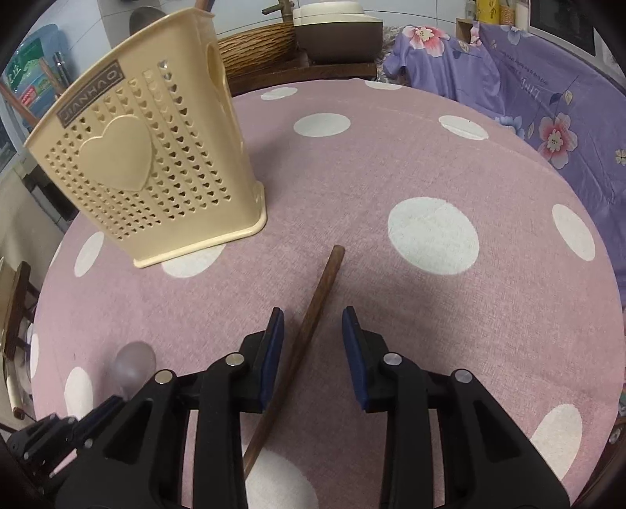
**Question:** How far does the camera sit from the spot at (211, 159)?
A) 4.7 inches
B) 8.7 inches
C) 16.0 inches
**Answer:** A)

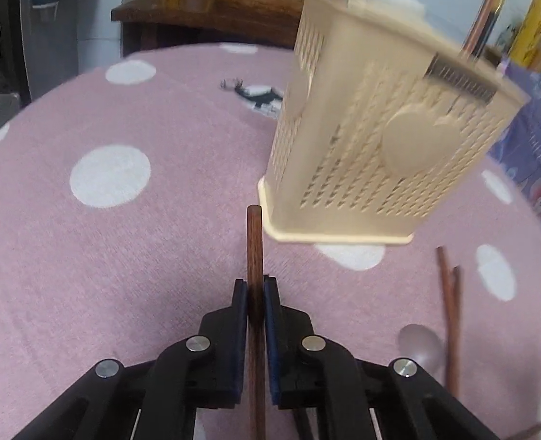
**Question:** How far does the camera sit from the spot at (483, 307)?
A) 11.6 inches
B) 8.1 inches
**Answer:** B)

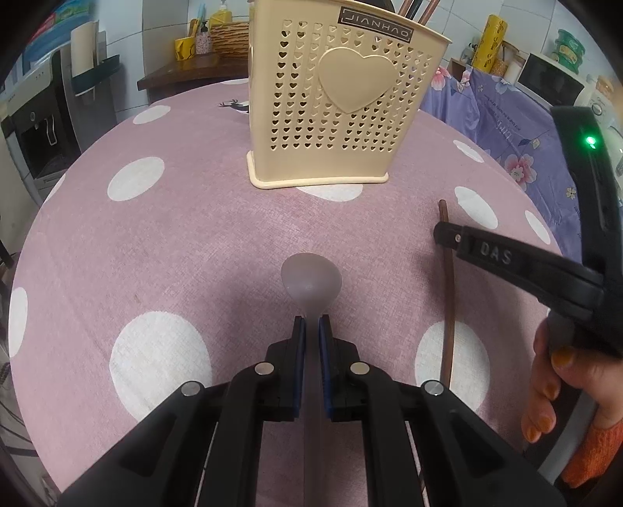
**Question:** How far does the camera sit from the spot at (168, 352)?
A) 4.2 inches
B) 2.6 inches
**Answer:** A)

